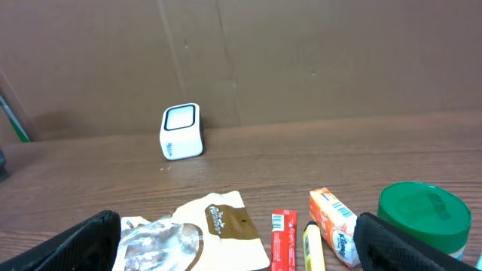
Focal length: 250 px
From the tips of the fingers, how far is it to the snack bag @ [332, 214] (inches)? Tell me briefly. 8.1 inches away.
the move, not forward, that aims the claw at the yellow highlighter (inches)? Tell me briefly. Roughly 3.3 inches to the right and 5.9 inches down.
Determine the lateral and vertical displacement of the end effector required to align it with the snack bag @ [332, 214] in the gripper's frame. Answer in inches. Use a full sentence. It's 4.0 inches to the right and 4.7 inches down in the gripper's frame.
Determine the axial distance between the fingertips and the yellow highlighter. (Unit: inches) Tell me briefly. 5.2 inches ahead.
